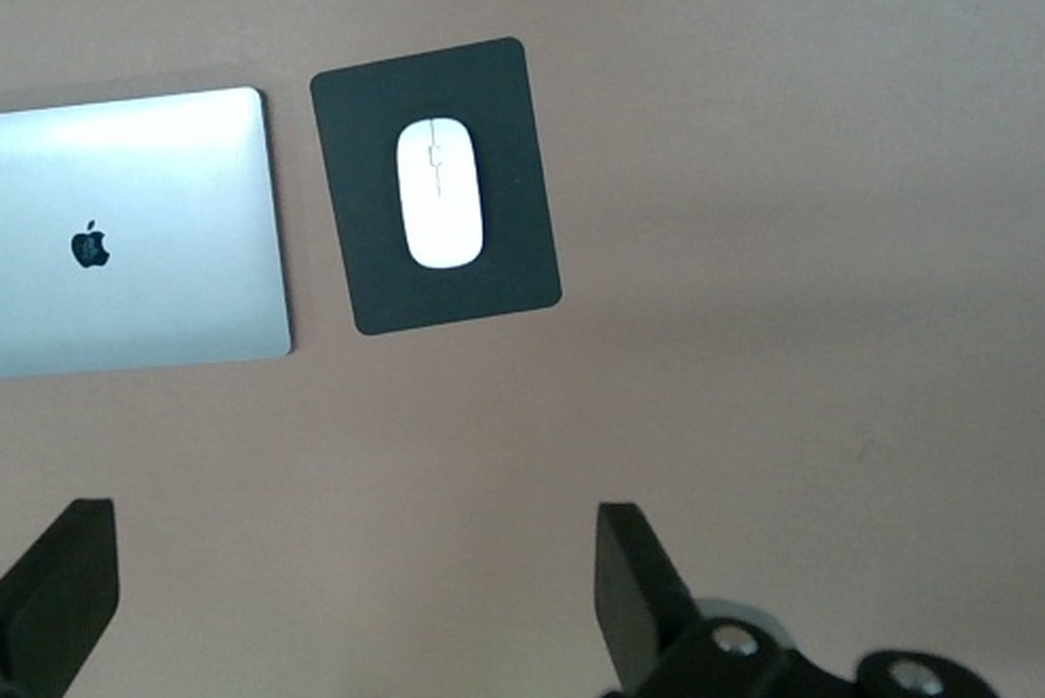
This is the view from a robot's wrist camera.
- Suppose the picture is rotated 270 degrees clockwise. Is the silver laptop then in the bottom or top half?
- Bottom
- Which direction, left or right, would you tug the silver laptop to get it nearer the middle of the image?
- Right
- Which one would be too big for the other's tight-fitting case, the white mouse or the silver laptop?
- The silver laptop
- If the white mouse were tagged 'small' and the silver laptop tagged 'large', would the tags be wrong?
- No
